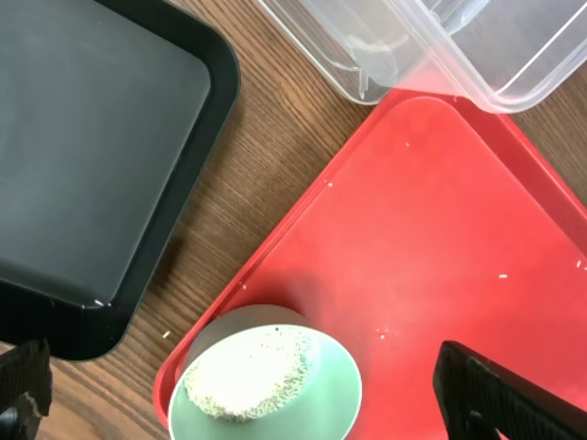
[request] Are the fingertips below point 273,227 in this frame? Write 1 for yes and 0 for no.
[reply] 1.
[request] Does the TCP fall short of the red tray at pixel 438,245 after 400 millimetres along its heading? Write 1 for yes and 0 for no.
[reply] 0
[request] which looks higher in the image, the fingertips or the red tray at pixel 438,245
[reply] The red tray at pixel 438,245.
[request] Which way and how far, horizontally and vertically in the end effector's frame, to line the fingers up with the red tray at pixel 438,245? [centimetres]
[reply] Right 13.6 centimetres, down 6.5 centimetres.
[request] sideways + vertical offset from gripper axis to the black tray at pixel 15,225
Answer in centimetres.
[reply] Left 13.1 centimetres, down 2.9 centimetres.
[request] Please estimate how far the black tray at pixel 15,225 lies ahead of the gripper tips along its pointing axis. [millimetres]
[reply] 130 millimetres.
